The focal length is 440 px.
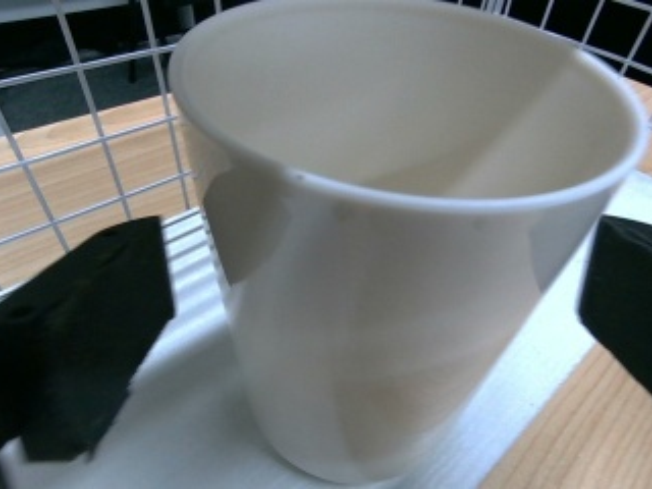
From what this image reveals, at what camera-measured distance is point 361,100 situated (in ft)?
0.352

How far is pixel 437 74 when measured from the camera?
100 millimetres

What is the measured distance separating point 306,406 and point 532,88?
0.254ft

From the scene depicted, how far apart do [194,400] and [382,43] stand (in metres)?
0.113

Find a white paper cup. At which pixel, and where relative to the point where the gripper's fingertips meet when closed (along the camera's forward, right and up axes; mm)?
[404,235], offset (-62, -6, 3)

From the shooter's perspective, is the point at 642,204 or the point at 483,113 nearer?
the point at 483,113

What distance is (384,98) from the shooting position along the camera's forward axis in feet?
0.352

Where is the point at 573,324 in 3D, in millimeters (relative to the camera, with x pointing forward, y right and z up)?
(161, 93, -30)

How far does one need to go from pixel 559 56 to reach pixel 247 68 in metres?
0.059

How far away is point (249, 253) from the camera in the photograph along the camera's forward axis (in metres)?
0.064

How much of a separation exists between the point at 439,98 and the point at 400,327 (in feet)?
0.209

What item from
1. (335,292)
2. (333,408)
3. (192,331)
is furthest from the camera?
(192,331)

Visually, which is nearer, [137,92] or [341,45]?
[341,45]

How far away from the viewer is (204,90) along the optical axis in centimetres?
7.7

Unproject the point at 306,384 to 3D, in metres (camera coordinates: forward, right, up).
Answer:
(0.081, -0.003, -0.025)

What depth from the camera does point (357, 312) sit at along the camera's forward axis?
0.201ft

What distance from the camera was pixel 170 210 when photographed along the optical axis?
0.219m

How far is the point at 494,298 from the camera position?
0.059 m
